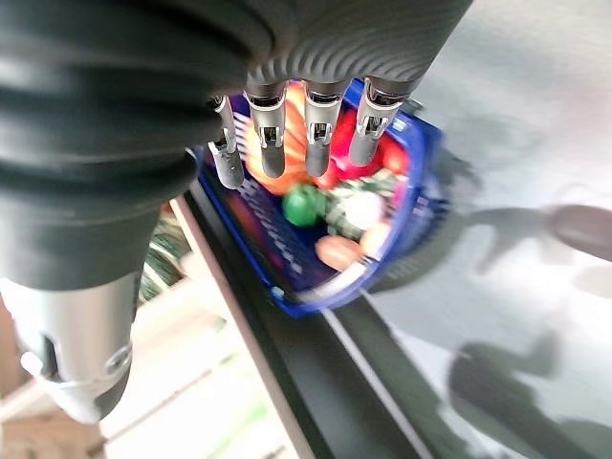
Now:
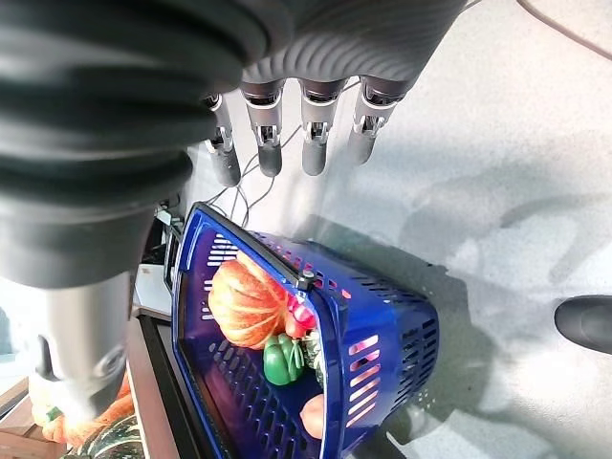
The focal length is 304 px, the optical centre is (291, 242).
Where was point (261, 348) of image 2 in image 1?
[282, 196]
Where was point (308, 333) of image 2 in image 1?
[334, 191]
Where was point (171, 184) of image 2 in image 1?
on the gripper
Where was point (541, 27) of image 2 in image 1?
out of view
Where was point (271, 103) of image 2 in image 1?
on the gripper
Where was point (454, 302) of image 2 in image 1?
[464, 197]
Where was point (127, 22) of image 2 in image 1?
on the gripper
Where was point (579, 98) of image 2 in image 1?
out of view
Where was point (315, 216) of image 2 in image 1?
hidden
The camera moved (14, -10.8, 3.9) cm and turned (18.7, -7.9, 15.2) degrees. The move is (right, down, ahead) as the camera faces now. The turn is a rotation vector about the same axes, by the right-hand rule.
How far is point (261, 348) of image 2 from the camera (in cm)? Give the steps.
Same point in image 1: (282, 196)
Lens distortion: small
Corrected for the turn = (282, 196) rotated by (-18.7, 7.9, -15.2) degrees = (325, 293)
Shift in x = 325 - 261 = 64 px
Pixels from centre = 325 - 291 = 34 px
Depth = (focal length * move right - pixels from centre * move ahead) / shift = (304 * 14 - 34 * 3.9) / 64 = (4256 - 132.6) / 64 = 4123.4 / 64 = 64.4 cm
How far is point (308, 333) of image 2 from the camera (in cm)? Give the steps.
Same point in image 1: (334, 191)
Lens distortion: small
Corrected for the turn = (334, 191) rotated by (-18.7, 7.9, -15.2) degrees = (375, 275)
Shift in x = 375 - 308 = 67 px
Pixels from centre = 375 - 291 = 84 px
Depth = (focal length * move right - pixels from centre * move ahead) / shift = (304 * 14 - 84 * 3.9) / 67 = (4256 - 327.6) / 67 = 3928.4 / 67 = 58.6 cm
